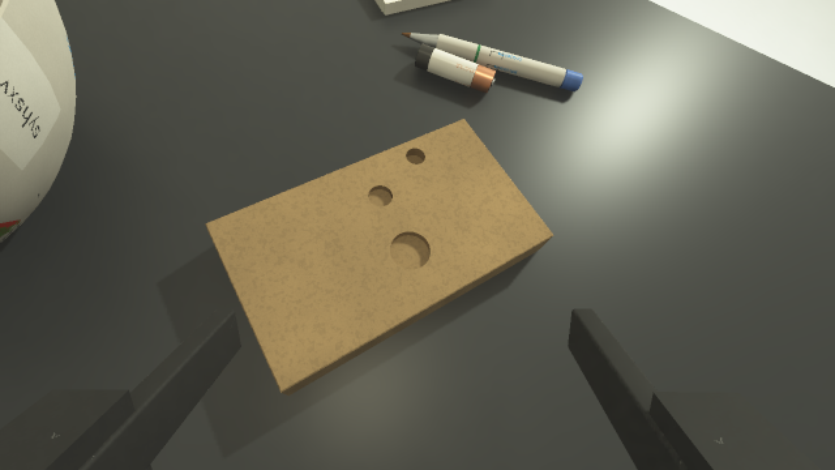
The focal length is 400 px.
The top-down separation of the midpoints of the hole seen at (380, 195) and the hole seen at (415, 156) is 1.2 inches.
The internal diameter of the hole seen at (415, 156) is 0.4 inches.
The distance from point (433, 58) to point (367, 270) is 5.9 inches.
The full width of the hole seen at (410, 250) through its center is 0.7 inches.
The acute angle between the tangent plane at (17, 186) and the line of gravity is 22 degrees.
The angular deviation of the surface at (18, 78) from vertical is 6 degrees.
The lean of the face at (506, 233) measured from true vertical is 90 degrees.
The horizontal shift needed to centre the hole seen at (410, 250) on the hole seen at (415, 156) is 2.1 inches.
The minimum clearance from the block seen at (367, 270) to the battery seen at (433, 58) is 1.6 inches.
